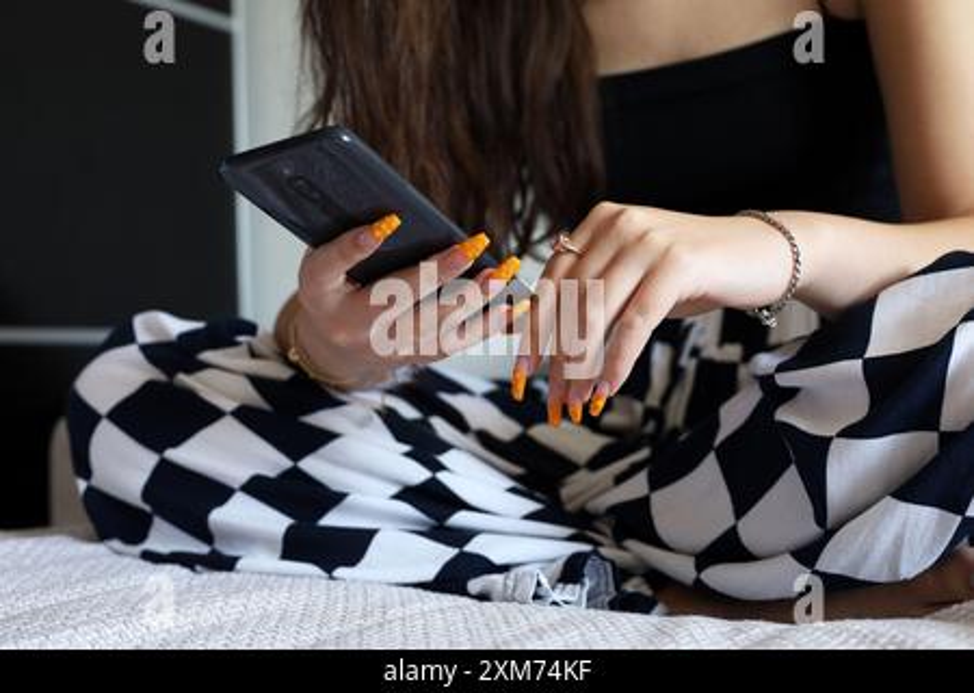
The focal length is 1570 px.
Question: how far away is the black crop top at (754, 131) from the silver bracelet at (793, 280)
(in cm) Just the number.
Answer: 30.1

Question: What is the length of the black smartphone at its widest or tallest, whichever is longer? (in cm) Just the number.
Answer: 15.5

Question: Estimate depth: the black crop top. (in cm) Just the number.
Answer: 106.8

